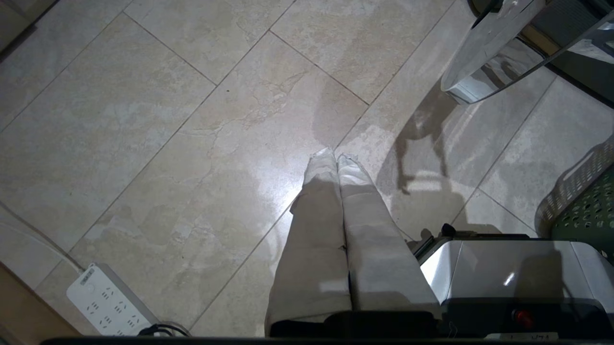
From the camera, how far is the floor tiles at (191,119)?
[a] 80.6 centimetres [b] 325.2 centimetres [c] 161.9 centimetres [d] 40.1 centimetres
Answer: [a]
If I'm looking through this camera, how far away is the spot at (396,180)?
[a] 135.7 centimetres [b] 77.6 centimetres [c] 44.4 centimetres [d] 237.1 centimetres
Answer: [b]
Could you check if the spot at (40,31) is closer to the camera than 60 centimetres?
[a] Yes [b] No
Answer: [b]
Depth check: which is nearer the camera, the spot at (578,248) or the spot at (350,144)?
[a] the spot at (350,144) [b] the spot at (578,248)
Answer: [b]
